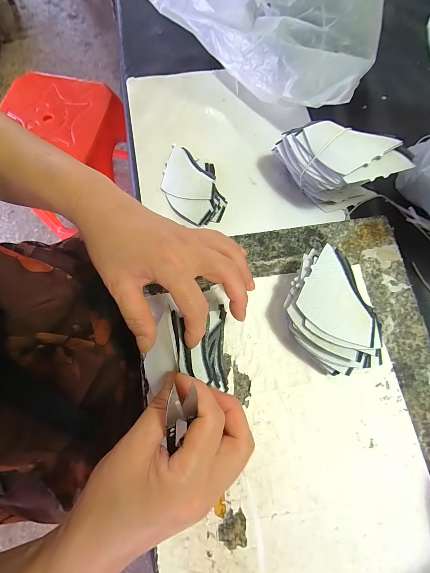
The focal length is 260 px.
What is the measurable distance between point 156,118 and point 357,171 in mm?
287

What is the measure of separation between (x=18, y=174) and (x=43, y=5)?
2.299 meters

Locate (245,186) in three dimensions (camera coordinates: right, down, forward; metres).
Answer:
(0.041, -0.137, 0.355)

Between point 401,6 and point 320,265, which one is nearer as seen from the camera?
point 320,265

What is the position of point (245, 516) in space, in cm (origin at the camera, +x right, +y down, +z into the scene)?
(2.8, 20.7, 23.3)

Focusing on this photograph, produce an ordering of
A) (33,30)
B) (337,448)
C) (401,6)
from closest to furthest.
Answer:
(337,448)
(401,6)
(33,30)

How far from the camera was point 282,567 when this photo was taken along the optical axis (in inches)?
8.81

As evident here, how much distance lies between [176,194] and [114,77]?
1.512 metres

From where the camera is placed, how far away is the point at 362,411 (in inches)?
9.97

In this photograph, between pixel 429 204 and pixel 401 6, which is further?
pixel 401 6

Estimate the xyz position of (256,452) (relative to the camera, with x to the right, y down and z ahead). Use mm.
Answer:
(39, 157, 246)

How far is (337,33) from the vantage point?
1.033 feet

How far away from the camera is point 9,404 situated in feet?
0.884

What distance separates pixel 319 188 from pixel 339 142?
0.049 meters

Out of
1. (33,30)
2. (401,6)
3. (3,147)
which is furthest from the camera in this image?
(33,30)

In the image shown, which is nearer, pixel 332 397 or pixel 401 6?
pixel 332 397

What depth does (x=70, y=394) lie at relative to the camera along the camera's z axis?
1.093 feet

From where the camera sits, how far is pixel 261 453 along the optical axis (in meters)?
0.245

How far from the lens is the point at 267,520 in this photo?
0.759 feet

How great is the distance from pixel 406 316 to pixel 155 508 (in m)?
0.286

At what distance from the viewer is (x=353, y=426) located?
250 millimetres

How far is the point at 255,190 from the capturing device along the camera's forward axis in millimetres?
355

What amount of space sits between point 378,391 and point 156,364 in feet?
0.718
